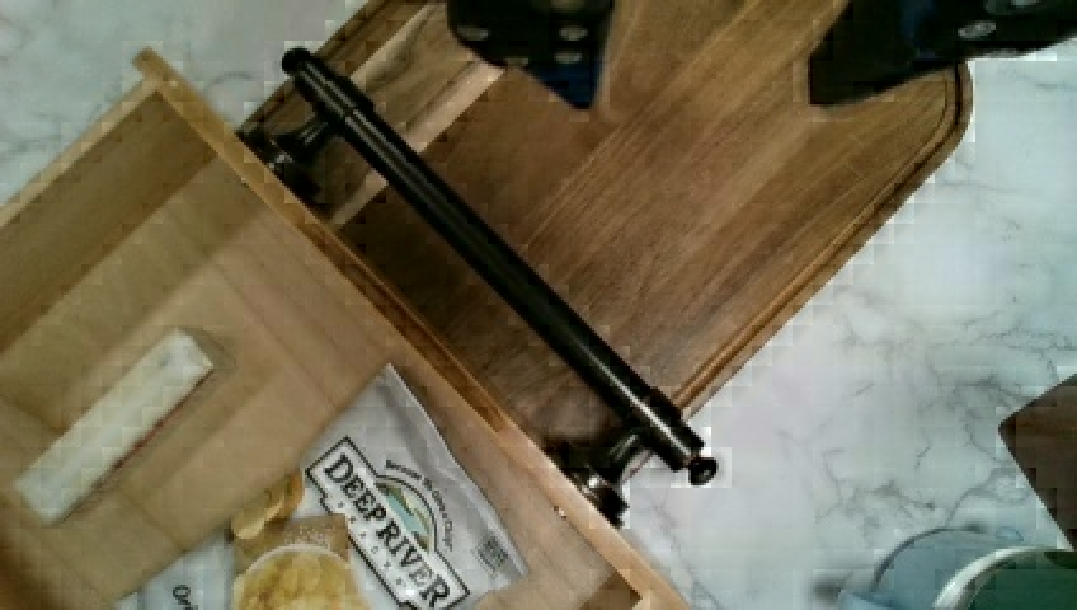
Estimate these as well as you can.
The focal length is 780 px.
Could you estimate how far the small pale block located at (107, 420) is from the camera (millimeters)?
I'd say 403 millimeters.

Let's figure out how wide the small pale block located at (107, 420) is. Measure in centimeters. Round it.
Around 3 centimeters across.

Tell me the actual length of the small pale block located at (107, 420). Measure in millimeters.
Estimated 118 millimeters.

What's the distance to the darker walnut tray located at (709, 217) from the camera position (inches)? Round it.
About 18 inches from the camera.

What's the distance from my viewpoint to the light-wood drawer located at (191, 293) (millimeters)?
445 millimeters from the camera.

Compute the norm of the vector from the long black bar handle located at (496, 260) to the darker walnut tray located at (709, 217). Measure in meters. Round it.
~0.14 meters

